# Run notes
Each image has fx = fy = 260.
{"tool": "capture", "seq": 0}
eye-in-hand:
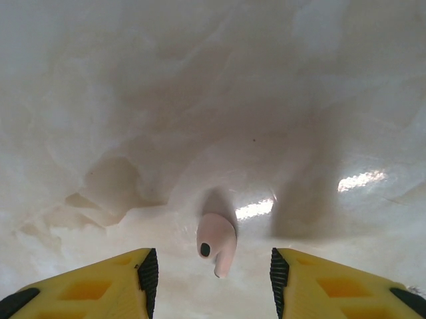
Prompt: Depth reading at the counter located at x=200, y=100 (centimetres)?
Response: The camera is 8.4cm from the counter located at x=200, y=100.

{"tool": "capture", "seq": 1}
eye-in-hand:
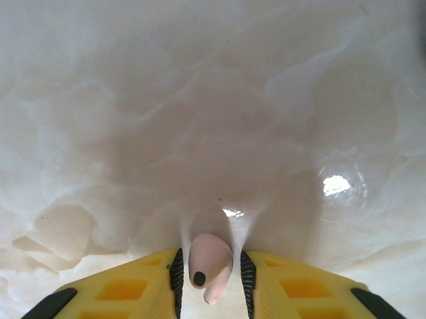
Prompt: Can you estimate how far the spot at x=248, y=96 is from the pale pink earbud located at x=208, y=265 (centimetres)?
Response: They're about 5.3cm apart.

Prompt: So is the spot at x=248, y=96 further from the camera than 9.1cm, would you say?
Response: no

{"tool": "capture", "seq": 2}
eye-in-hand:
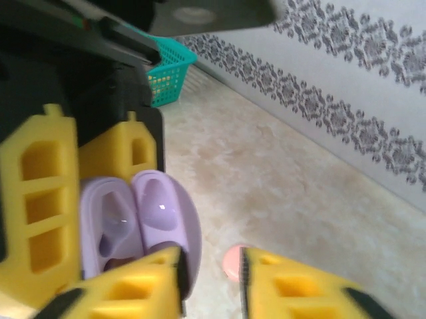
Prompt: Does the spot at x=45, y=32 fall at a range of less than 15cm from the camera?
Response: yes

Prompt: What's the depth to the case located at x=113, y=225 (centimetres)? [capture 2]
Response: Its depth is about 8.6cm.

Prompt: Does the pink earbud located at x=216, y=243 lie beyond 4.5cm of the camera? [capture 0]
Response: yes

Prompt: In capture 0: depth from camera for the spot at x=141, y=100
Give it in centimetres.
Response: The spot at x=141, y=100 sits about 8.8cm away.

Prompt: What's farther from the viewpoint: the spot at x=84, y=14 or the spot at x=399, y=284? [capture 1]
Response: The spot at x=399, y=284 is further.

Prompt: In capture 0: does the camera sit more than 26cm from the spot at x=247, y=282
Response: no

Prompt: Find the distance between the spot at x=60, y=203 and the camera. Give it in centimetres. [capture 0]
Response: 11.4cm or so.

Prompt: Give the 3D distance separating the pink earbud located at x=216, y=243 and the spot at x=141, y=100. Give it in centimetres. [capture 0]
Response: It comes to 5.5cm.

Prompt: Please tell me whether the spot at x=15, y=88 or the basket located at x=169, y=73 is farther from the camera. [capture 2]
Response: The more distant is the basket located at x=169, y=73.

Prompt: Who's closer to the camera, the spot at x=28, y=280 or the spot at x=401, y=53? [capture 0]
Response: The spot at x=401, y=53 is closer to the camera.

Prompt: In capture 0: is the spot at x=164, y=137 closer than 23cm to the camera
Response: yes

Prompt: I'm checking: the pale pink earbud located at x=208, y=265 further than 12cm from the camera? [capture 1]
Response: no

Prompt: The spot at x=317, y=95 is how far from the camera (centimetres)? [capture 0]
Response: The depth is 7.7cm.

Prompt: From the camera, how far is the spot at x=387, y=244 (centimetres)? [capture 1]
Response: It's about 8.2cm away.

